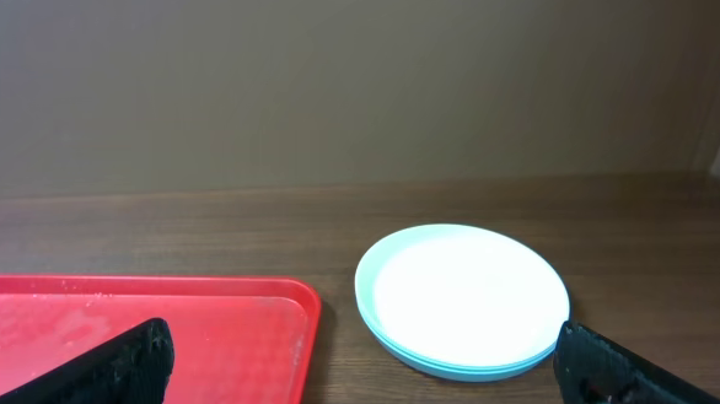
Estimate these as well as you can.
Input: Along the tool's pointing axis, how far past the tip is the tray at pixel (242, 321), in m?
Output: 0.209 m.
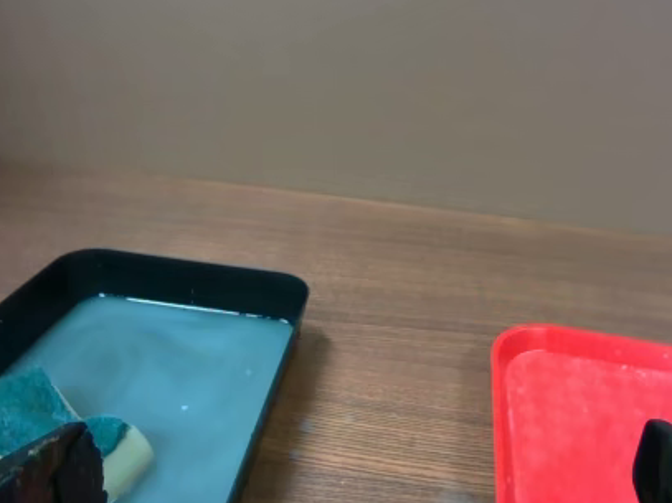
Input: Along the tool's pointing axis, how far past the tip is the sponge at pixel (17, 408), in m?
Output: 0.139 m.
